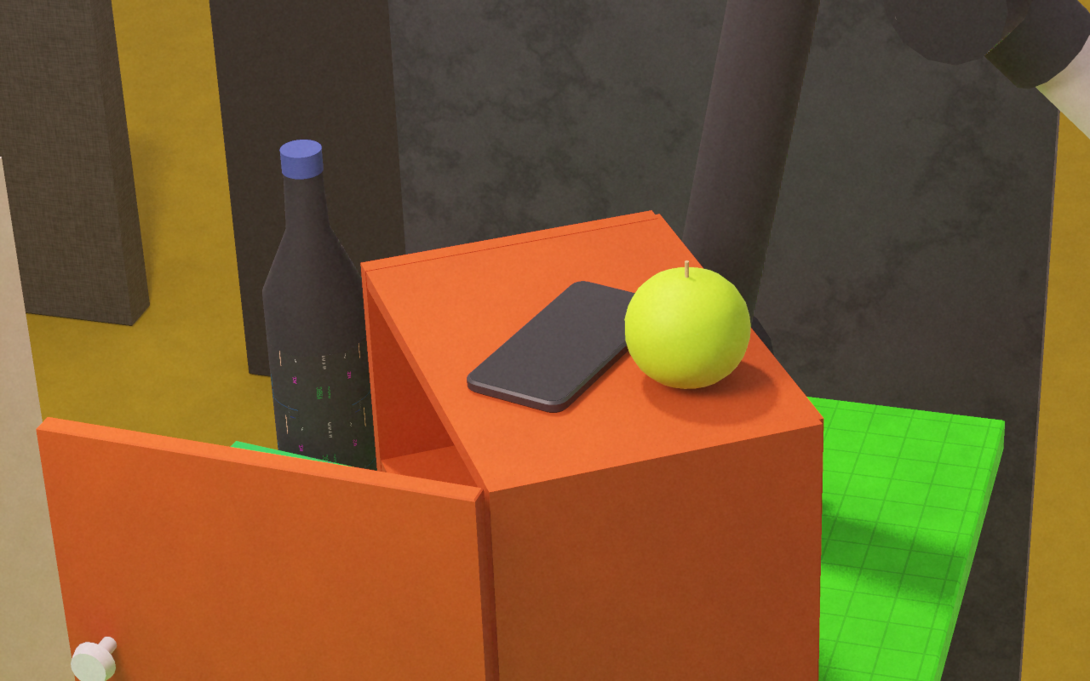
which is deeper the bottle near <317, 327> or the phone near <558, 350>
The more distant is the bottle.

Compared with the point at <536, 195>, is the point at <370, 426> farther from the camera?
no

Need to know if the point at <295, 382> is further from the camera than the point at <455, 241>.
no

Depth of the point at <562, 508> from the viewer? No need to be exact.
It's roughly 5 feet from the lens.

